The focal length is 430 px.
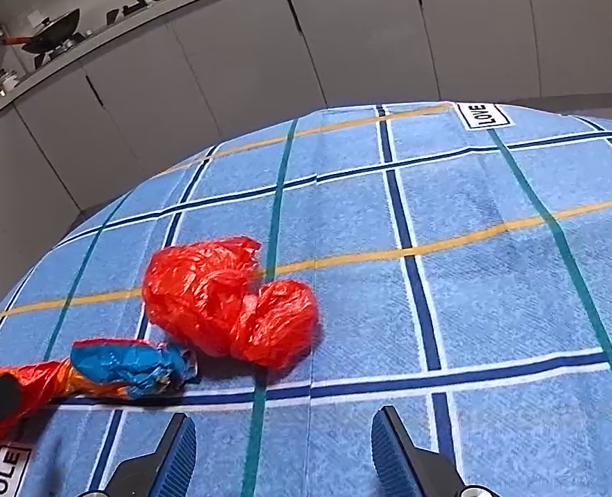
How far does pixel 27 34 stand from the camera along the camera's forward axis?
178.4 cm

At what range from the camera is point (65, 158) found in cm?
170.2

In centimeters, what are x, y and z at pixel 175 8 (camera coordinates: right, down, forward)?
(-43.6, -87.2, 130.8)

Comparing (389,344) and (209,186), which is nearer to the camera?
(389,344)

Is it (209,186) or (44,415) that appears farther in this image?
(209,186)

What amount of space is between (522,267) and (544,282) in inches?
0.54

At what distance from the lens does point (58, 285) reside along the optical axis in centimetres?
29.2

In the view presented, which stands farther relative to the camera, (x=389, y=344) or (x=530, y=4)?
(x=530, y=4)

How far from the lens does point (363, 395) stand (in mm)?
164

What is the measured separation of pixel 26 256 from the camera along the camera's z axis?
4.886 ft

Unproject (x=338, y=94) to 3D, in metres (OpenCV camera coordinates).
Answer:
(0.124, -0.580, 1.540)

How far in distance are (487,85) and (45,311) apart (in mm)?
1634

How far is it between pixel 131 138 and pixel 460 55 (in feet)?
4.363

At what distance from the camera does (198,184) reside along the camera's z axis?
339 mm

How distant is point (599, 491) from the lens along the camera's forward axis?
0.335 feet

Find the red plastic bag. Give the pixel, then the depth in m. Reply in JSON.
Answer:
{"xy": [232, 305], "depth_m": 0.182}

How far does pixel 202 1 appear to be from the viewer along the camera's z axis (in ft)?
4.270

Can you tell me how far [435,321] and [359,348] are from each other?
0.118 feet
